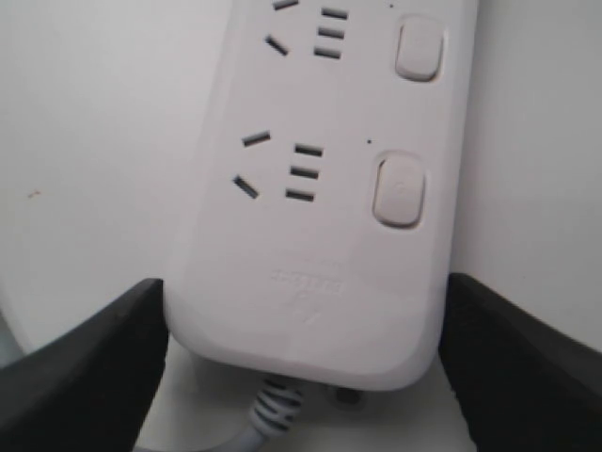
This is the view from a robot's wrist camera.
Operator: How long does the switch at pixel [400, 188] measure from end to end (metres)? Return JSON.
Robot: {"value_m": 0.019}
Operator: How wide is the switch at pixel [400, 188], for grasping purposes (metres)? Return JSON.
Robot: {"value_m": 0.012}
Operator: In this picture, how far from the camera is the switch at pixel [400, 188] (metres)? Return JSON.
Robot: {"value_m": 0.116}
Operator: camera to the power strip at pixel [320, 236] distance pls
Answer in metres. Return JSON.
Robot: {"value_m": 0.112}
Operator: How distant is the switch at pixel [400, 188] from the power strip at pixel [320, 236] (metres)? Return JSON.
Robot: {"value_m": 0.024}
